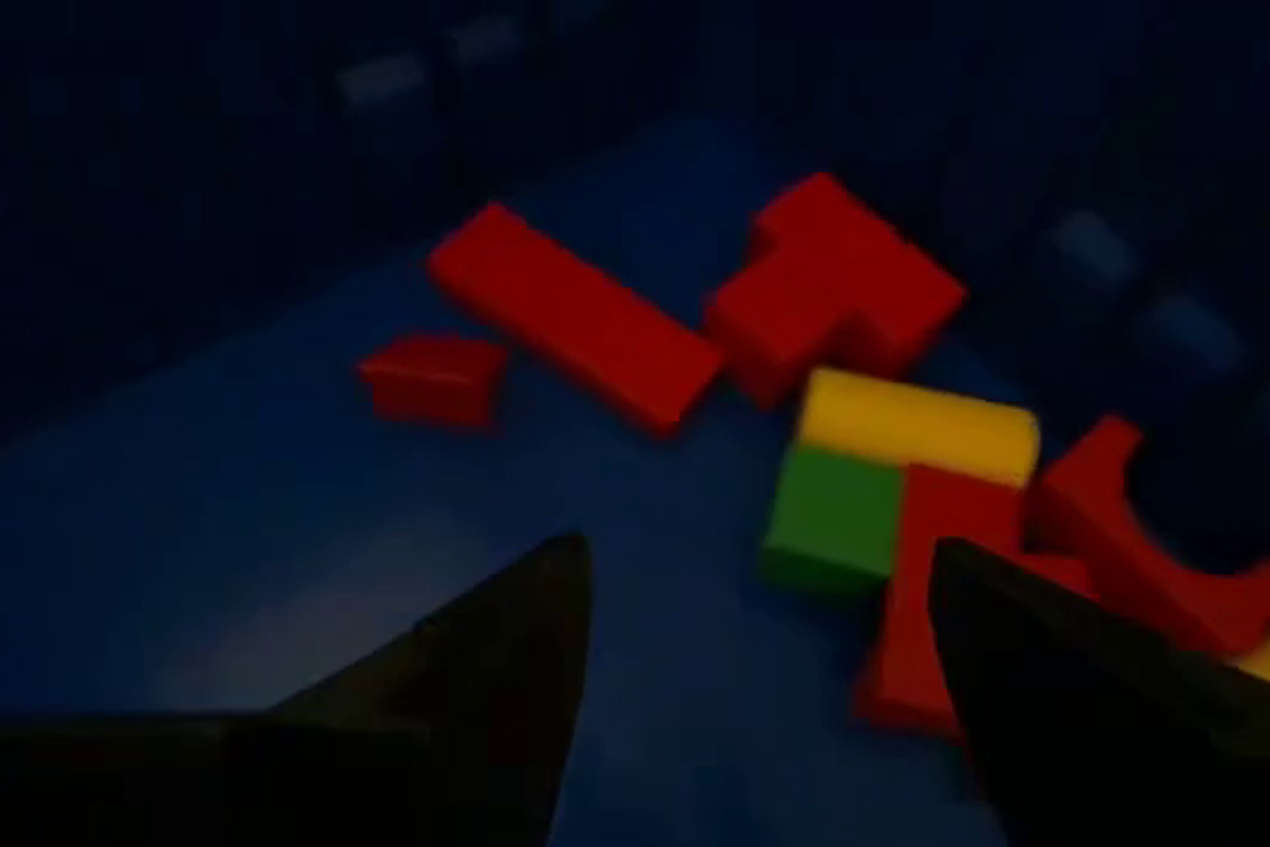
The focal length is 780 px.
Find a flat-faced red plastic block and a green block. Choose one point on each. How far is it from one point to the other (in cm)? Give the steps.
Flat-faced red plastic block: pixel (618, 345), depth ≈ 22.2 cm
Green block: pixel (831, 541), depth ≈ 18.7 cm
Offset in the image plane ≈ 7.5 cm
Depth offset = 22.2 − 18.7 = 3.5 cm
Total distance = √(offset in the image plane² + depth offset²) = √(7.5² + 3.5²) = 8.3 cm
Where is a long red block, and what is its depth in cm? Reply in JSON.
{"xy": [957, 506], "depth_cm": 18.9}
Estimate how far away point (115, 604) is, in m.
0.19
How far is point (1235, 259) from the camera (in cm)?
16.8
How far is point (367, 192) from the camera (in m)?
0.22
